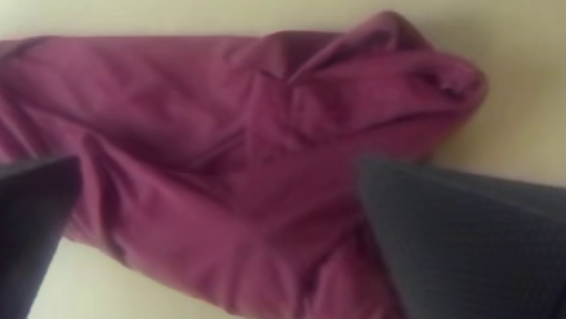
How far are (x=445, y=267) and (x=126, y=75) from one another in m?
0.346

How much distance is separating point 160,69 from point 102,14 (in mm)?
115

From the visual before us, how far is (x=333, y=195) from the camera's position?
0.271 metres

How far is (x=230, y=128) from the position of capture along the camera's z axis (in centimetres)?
32.4

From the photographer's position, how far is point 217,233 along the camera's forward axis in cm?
29.7

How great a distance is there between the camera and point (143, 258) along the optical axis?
1.012ft

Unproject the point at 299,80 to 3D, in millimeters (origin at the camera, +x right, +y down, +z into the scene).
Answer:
(12, -53, 298)

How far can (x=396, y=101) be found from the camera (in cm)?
27.2

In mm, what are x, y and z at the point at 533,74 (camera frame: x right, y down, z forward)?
(192, -53, 295)

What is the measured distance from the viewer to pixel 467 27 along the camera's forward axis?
0.317 m

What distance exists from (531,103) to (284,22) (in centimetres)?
21.1

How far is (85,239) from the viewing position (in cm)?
33.2

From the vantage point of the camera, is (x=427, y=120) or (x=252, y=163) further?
(x=252, y=163)

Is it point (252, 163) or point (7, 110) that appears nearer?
point (252, 163)

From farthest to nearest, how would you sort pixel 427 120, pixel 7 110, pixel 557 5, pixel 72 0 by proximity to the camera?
pixel 72 0 > pixel 7 110 > pixel 557 5 > pixel 427 120

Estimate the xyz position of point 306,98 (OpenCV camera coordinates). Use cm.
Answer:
(1.5, -3.9, 29.0)

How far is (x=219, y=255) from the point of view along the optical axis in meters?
0.289

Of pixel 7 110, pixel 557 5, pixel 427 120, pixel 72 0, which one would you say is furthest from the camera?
pixel 72 0

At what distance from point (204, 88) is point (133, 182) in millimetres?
93

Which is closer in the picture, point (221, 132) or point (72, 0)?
point (221, 132)

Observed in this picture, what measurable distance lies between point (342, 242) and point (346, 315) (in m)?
0.045

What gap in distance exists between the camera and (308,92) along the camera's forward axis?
0.290m

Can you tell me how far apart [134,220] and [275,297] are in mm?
128
